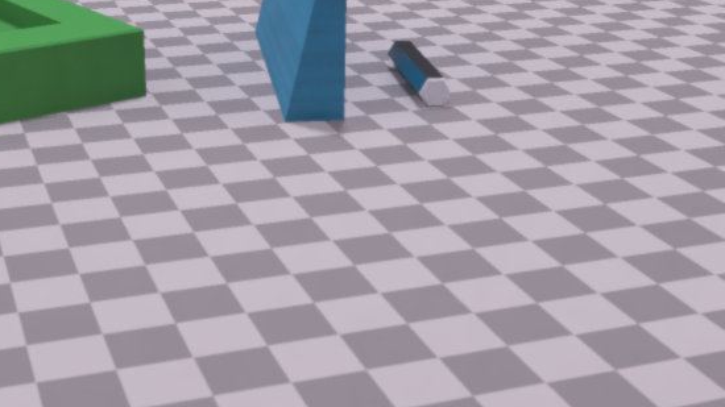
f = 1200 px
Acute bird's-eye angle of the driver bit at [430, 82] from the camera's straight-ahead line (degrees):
11 degrees
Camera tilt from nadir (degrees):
68 degrees
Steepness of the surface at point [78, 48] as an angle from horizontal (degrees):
89 degrees
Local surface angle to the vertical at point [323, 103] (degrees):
0 degrees
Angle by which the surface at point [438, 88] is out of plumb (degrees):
0 degrees
